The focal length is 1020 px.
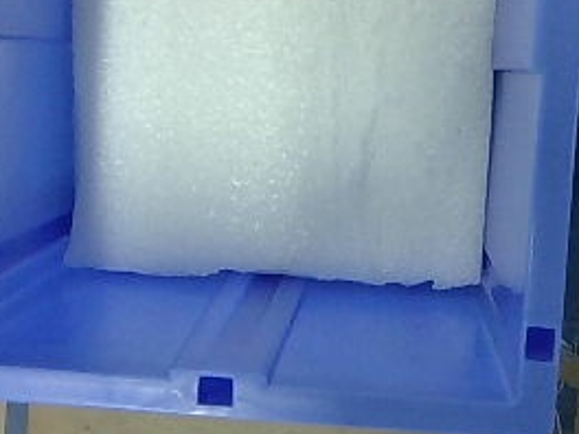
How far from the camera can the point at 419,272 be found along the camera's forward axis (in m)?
0.402

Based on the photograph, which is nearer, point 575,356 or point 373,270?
point 373,270

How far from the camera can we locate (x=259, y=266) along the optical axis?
407 mm

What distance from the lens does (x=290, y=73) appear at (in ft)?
1.294

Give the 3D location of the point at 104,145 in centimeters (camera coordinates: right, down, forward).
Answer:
(-7.3, -2.8, 40.5)

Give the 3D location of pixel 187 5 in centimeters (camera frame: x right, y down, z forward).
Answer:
(-4.0, -8.2, 39.4)

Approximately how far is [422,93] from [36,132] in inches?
5.75

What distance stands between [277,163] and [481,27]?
0.314 ft

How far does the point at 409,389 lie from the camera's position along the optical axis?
0.310m

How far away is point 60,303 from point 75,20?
110 millimetres

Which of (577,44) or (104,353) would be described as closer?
(577,44)

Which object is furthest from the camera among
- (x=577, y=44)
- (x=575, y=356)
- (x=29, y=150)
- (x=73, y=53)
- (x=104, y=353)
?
(x=575, y=356)

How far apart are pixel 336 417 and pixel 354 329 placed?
5.8cm

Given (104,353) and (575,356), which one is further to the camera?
(575,356)

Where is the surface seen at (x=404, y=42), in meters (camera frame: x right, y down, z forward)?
(0.045, -0.068, 0.389)

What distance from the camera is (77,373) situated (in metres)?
0.314

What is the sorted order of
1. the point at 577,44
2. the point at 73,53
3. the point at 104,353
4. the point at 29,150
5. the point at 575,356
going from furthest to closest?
the point at 575,356, the point at 73,53, the point at 29,150, the point at 104,353, the point at 577,44

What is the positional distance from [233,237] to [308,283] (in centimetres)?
3.5

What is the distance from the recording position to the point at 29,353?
0.325m

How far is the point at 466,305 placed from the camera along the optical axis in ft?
1.281

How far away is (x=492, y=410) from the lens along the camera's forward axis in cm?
30.2

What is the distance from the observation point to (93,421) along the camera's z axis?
1.515 feet

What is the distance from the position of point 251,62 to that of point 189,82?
25 millimetres
